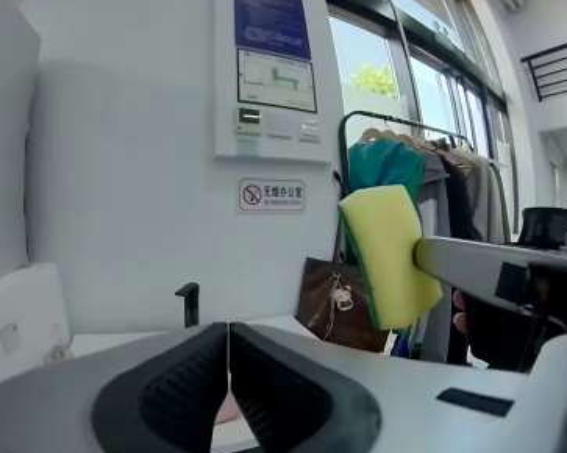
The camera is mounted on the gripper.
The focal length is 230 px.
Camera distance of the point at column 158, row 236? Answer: 63.6 centimeters from the camera.
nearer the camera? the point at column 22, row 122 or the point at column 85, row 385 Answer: the point at column 85, row 385
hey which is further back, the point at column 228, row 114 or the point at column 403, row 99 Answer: The point at column 403, row 99, I'd say.
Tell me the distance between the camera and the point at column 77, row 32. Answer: I'd say 44.6 centimeters.
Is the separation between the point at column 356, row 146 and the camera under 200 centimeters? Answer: Yes.
